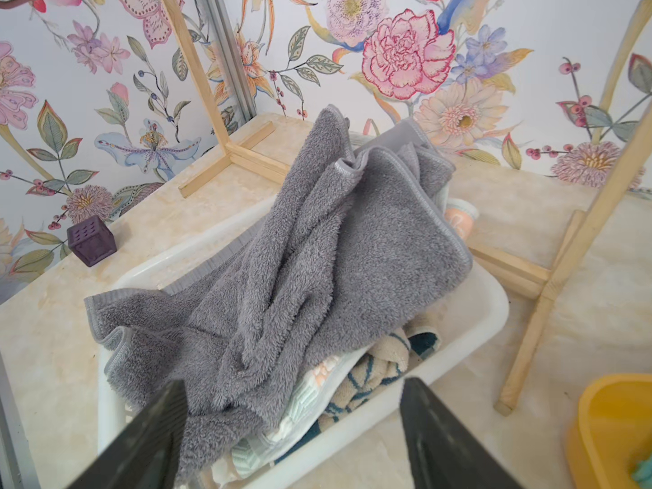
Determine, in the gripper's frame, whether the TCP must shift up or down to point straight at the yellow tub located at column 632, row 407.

down

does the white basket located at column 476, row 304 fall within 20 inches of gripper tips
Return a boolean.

True

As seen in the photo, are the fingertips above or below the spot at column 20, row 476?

Above

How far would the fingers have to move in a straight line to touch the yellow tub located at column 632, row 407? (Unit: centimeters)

33.0

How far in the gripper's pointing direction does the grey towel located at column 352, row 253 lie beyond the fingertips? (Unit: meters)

0.174

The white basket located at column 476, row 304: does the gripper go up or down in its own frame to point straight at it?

down

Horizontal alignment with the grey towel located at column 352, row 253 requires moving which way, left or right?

right

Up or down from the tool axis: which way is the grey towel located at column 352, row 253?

down

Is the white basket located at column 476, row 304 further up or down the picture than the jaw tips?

Up

